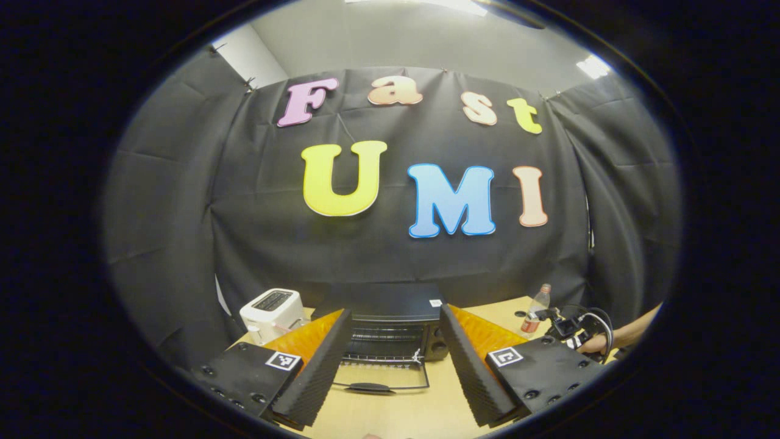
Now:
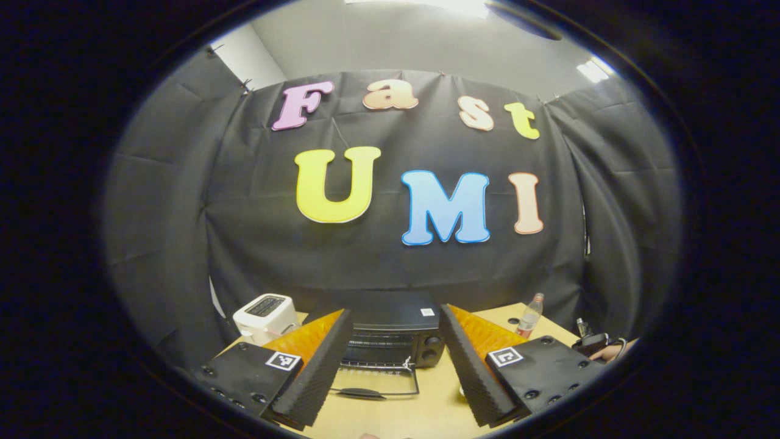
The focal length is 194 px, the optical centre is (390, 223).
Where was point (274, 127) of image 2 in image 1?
[279, 123]
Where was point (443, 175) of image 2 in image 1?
[448, 169]
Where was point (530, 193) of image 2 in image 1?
[534, 186]
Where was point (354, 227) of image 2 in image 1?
[361, 220]
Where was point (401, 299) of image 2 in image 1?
[409, 291]
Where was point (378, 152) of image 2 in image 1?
[384, 146]
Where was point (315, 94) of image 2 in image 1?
[320, 90]
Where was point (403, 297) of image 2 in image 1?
[411, 289]
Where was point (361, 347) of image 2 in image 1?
[370, 341]
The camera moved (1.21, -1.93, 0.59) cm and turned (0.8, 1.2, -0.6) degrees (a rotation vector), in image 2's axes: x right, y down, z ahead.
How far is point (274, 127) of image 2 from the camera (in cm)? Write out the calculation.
Same point in image 1: (279, 123)
Lens distortion: too large to triangulate
Depth by eye ~ 68.8 cm
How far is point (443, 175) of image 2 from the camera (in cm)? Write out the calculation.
Same point in image 1: (448, 169)
Lens distortion: too large to triangulate
Depth by eye ~ 72.4 cm
